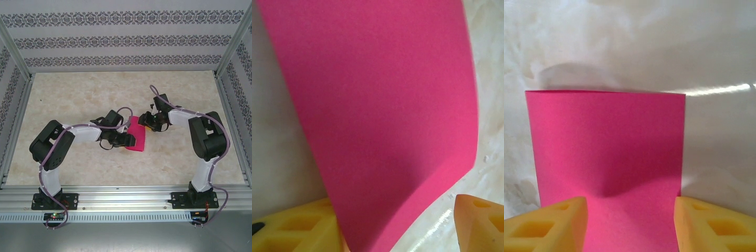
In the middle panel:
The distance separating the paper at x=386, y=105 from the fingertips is 5cm.
